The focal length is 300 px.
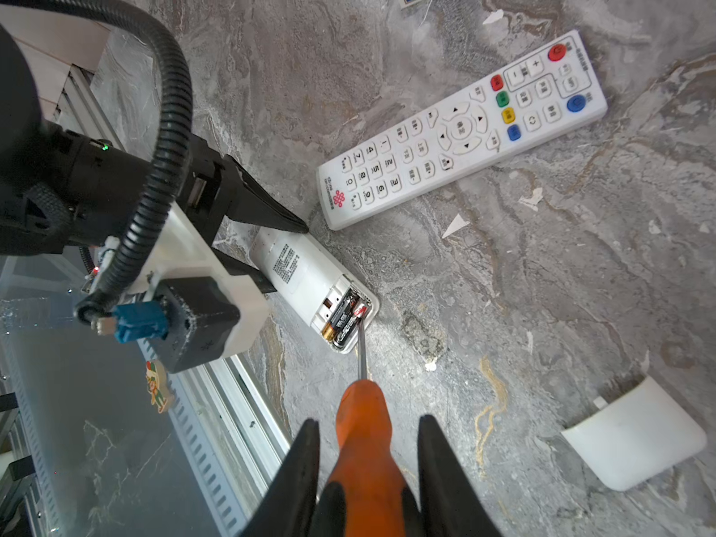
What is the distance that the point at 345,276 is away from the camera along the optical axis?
0.233 metres

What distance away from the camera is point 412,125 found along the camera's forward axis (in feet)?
0.653

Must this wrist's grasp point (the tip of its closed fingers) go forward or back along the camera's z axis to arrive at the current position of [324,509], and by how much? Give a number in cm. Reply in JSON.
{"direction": "back", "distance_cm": 3.3}

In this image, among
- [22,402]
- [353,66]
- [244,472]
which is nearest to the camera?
[353,66]

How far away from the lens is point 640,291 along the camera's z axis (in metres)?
0.160

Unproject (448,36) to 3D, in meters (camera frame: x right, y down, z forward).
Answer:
(0.065, -0.156, 0.210)

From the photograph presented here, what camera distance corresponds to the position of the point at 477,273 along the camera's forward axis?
199 millimetres

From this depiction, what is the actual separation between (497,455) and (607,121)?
0.201 m

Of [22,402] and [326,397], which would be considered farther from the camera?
[22,402]

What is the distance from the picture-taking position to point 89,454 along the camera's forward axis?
433 millimetres

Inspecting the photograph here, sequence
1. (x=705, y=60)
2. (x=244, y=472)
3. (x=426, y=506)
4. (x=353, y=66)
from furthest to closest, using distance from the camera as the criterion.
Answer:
(x=244, y=472)
(x=353, y=66)
(x=705, y=60)
(x=426, y=506)

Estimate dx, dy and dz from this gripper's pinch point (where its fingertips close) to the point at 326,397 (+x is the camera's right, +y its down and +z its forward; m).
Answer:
(-0.028, 0.052, 0.159)

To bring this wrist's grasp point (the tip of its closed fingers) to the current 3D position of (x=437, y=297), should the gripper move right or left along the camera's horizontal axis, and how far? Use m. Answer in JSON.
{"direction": "right", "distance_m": 0.055}

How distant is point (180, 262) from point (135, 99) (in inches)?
15.58

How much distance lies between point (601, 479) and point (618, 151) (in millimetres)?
170

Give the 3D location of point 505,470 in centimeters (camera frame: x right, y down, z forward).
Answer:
(9.4, 12.0, 19.0)

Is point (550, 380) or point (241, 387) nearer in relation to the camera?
point (550, 380)

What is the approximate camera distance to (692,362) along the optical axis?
150 millimetres

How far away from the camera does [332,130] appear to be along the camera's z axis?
256 mm

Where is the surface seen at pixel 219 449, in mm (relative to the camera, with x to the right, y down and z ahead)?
(-140, 173, 311)

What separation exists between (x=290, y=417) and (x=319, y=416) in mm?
33

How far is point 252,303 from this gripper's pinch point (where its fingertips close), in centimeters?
8.9

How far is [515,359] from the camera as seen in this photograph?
188mm

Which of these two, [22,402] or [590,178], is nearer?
[590,178]

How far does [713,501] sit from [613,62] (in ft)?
0.727

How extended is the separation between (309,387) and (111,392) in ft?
1.080

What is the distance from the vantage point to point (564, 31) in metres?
0.177
